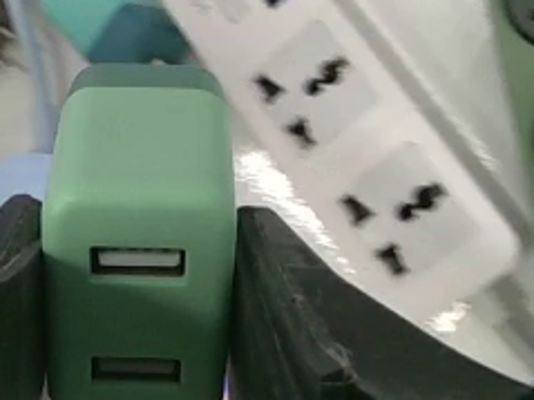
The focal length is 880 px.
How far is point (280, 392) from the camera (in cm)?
8.9
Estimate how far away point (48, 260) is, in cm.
11.8
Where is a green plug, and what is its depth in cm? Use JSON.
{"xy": [139, 213], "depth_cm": 11.3}
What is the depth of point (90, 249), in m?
0.12
